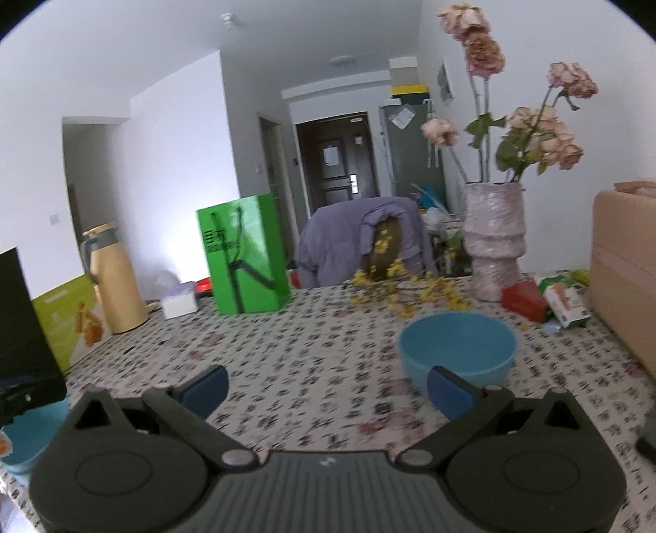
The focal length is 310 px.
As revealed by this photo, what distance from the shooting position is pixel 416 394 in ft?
1.276

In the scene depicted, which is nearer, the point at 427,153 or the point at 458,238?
the point at 458,238

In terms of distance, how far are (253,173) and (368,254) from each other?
2546mm

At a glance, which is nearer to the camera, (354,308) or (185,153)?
(354,308)

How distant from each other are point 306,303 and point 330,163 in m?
4.769

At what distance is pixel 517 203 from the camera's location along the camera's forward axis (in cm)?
51.3

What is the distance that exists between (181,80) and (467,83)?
9.932ft

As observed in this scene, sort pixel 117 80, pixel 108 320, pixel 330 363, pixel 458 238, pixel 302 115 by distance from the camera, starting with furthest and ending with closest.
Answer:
pixel 302 115, pixel 117 80, pixel 458 238, pixel 108 320, pixel 330 363

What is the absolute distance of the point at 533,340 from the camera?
43.6 centimetres

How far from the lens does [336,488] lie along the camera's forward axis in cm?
4.8

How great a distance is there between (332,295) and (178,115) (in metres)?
3.298

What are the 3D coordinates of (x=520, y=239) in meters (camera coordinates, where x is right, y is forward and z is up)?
(0.398, 0.538, 0.119)

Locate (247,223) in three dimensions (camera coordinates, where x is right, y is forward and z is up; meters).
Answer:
(-0.194, 0.695, 0.173)

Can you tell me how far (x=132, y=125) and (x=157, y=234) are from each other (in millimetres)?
1530

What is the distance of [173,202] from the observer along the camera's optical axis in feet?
10.300

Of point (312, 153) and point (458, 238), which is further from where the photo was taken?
point (312, 153)

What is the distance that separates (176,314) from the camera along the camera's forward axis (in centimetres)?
82.7

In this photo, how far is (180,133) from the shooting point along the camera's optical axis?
279.7 centimetres

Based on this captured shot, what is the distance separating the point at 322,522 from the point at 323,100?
18.326 feet

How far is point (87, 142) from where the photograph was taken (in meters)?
2.981

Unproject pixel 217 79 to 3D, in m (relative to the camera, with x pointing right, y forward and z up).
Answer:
(-1.198, 2.508, 2.330)

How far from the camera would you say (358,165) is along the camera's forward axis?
15.957 ft

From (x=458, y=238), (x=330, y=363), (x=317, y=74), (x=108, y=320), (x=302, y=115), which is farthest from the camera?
(x=302, y=115)
